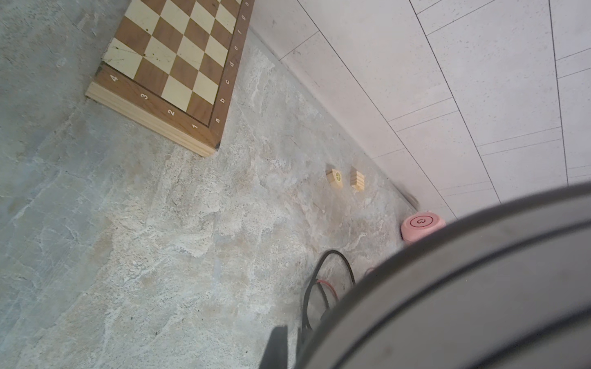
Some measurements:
(1) Estimate depth: the surface at (8, 276). Reply in plain English.
Solution: 18.2 centimetres from the camera.
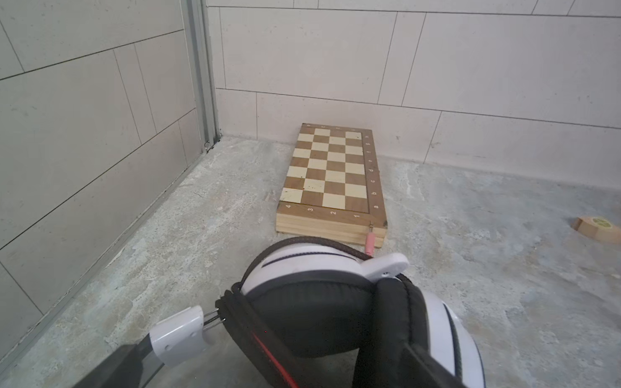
(2) Estimate depth: the surface at (205, 222). Reply in plain English.
Solution: 33.1 centimetres from the camera.
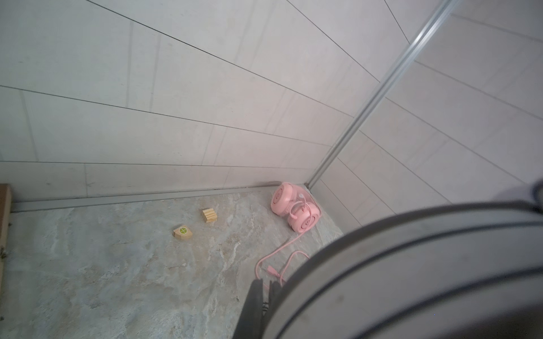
(3) Estimate depth: the surface at (256, 116). Reply in plain English.
Solution: 50.8 centimetres from the camera.
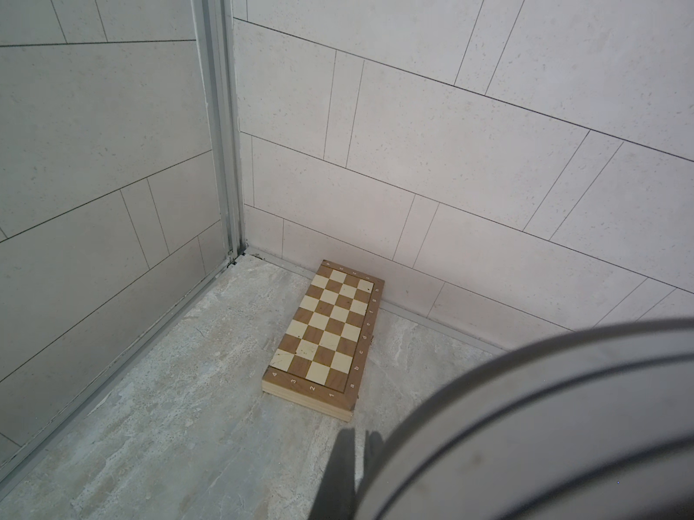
(4) Estimate depth: the surface at (32, 108). Reply in plain English.
Solution: 26.8 centimetres from the camera.
